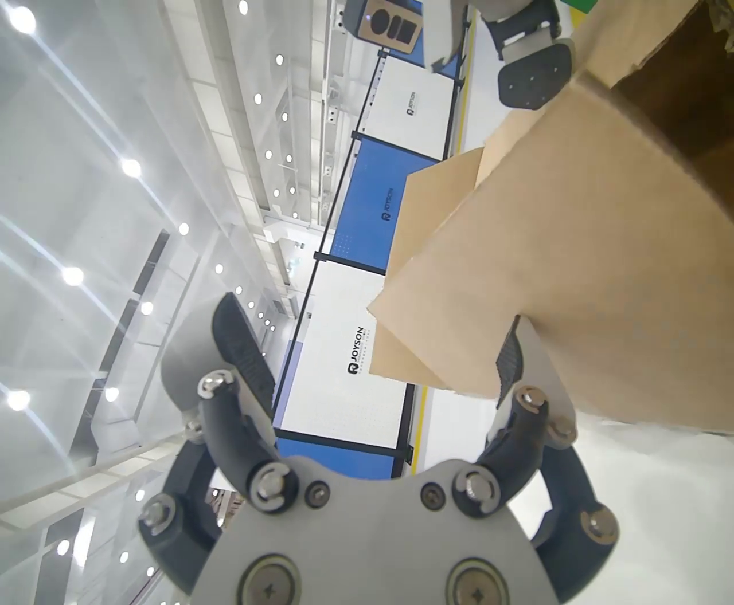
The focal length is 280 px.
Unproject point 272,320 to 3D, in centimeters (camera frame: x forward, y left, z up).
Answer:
(1373.8, 518.7, -90.2)

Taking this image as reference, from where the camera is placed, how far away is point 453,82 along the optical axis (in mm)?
3301

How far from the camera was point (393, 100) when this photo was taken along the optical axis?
3.04m

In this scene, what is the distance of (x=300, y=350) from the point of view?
2.19 metres

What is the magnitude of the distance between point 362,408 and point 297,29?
39.929 feet

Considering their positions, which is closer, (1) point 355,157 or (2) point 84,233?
(1) point 355,157

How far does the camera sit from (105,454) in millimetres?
8064

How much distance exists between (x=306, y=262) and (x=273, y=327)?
3686mm

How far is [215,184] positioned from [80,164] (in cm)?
477.8

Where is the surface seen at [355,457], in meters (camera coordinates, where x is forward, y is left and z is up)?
(2.087, 0.150, -1.197)

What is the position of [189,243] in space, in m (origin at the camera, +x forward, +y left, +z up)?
(9.991, 6.948, 2.207)

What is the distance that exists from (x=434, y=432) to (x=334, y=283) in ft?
4.63

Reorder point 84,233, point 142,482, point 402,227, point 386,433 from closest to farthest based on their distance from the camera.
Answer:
1. point 402,227
2. point 386,433
3. point 84,233
4. point 142,482

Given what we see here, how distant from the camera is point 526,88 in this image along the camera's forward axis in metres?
0.22

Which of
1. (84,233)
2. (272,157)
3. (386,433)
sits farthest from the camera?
(272,157)

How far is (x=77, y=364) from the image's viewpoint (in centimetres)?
698.4

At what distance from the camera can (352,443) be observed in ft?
6.91

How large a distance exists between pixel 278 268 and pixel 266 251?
3.425 ft

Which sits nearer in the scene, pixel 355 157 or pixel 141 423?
pixel 355 157

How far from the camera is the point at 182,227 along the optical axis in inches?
370.48

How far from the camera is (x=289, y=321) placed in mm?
13956

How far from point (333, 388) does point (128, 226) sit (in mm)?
8929

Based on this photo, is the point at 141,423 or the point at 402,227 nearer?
the point at 402,227
